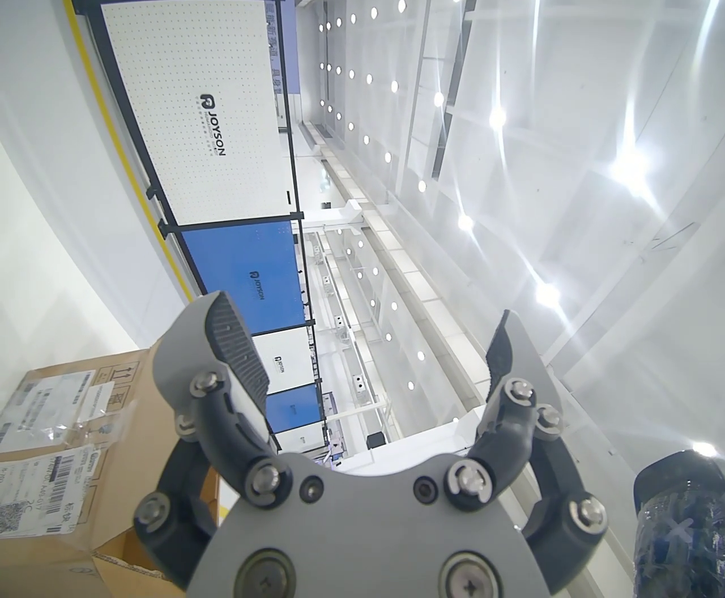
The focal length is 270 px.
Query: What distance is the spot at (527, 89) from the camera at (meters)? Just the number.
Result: 3.911
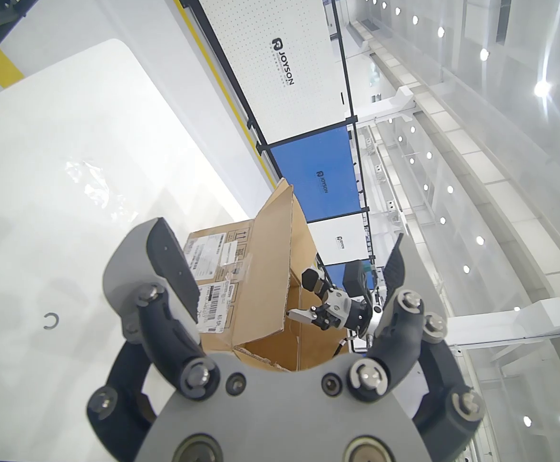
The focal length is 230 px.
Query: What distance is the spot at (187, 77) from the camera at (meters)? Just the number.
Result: 1.623
